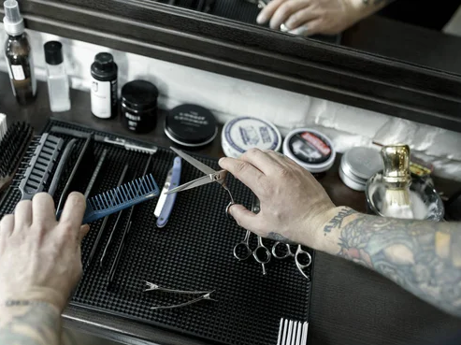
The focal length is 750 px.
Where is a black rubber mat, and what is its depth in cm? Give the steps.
Position in the image: (176, 260)
Endpoints: (5, 195), (308, 310)
Size in pixels = sqrt((308 - 5)^2 + (310 - 195)^2) = 324 px
Physical size ≈ 42.0 cm
Depth = focal length * physical size / size in pixels = 750 * 42.0 / 324 = 97.2 cm
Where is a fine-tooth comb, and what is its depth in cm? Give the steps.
Position in the image: (121, 198)
Endpoints: (59, 214), (155, 183)
Size in pixels = sqrt((155 - 59)^2 + (214 - 183)^2) = 101 px
Physical size ≈ 13.5 cm
Depth = focal length * physical size / size in pixels = 750 * 13.5 / 101 = 100.2 cm
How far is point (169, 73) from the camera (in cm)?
110.9
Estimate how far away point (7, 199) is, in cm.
100.8
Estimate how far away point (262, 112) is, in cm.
113.0
